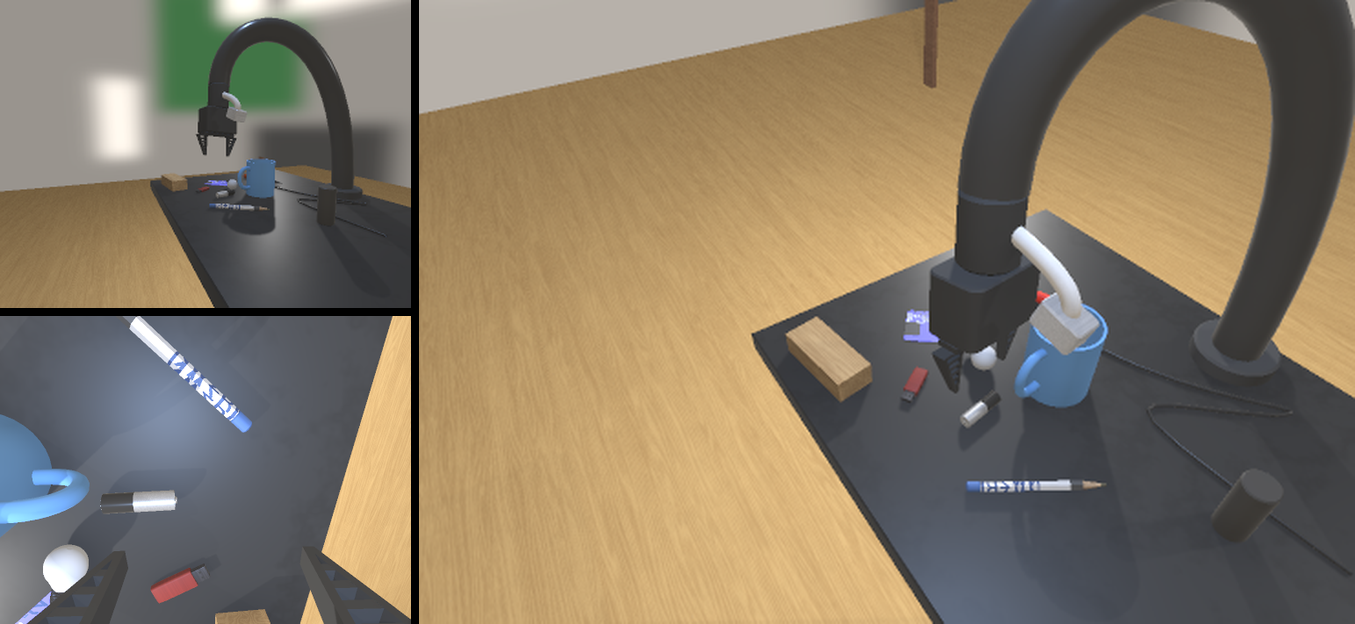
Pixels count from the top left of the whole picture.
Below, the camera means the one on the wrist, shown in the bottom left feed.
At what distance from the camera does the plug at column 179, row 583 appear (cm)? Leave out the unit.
21.6
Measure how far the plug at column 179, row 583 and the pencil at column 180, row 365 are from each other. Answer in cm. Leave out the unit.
16.3
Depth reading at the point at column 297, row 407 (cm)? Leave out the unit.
19.5
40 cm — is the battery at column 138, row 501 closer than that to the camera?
Yep
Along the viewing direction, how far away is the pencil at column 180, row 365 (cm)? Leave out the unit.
17.1
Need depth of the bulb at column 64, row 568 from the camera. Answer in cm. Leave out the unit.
18.0
